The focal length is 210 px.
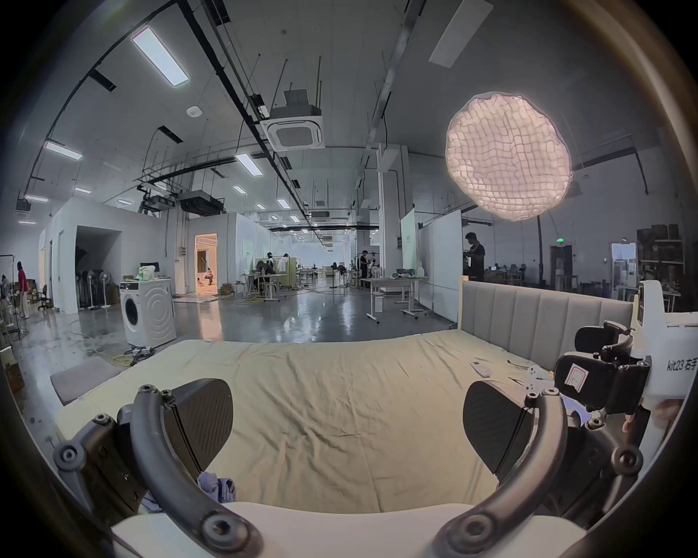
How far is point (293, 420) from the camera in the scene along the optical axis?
0.528 m

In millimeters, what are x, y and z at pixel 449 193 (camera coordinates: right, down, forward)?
(4125, -3594, 7447)

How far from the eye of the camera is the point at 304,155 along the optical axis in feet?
21.275

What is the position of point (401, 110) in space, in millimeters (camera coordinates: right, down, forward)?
(1401, -4517, 4193)

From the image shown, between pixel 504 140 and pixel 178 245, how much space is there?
8549mm

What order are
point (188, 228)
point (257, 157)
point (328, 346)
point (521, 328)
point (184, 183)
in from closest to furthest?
1. point (521, 328)
2. point (328, 346)
3. point (257, 157)
4. point (184, 183)
5. point (188, 228)

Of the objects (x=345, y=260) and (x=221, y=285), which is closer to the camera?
(x=221, y=285)

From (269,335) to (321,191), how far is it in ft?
22.791

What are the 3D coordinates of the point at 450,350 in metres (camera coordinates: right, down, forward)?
(0.562, 0.388, 1.016)

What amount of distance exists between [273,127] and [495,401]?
12.636 ft

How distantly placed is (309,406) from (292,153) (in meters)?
7.799

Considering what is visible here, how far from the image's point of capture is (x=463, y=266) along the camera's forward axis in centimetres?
273.6

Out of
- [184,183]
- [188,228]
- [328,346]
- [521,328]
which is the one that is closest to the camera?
[521,328]

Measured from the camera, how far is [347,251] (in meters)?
7.749

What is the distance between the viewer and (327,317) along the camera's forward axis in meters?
3.889

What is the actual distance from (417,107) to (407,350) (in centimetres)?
587.2

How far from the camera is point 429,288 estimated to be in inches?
157.29

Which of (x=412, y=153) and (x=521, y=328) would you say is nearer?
(x=521, y=328)

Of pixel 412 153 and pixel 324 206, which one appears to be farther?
pixel 324 206

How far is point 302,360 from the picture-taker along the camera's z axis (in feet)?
3.198

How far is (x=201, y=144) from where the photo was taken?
4499 millimetres

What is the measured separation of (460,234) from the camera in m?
2.724

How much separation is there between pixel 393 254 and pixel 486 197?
16.862 ft
